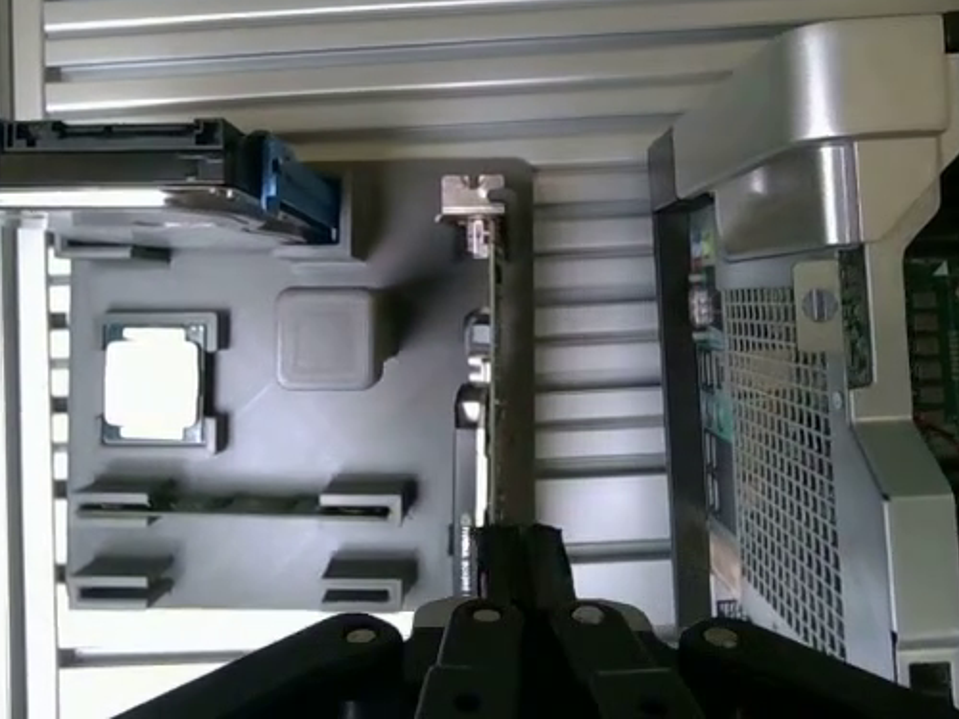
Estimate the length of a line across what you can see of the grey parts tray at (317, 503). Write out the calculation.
Real span ≈ 21.4 cm
Opposite edges: (73, 385), (532, 385)
Span in the image = 532 - 73 = 459 px
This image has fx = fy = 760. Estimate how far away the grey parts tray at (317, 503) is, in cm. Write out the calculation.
Distance = focal length × real span / span in the image = 760 × 21.4 / 459 = 35.4 cm
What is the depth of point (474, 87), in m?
0.36
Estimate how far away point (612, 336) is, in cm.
35.4
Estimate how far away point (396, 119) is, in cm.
36.3
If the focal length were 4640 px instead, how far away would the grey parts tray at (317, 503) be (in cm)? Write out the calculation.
Distance = focal length × real span / span in the image = 4640 × 21.4 / 459 = 216.3 cm
